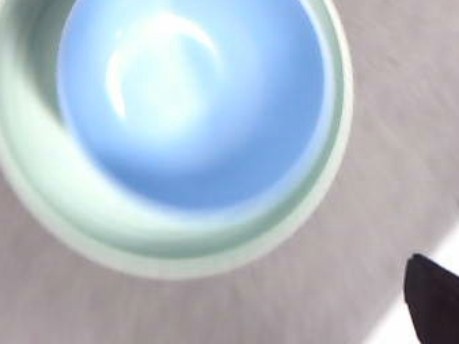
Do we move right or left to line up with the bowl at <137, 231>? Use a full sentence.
To center on the bowl at <137, 231>, the arm must translate left.
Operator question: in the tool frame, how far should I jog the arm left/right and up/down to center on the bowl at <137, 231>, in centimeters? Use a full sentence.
In the end effector's frame, pointing the fingers straight at the bowl at <137, 231> calls for a shift of 2.4 centimetres left and 9.6 centimetres down.
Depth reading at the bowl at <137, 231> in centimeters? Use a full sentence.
The camera is separated from the bowl at <137, 231> by 32.7 centimetres.
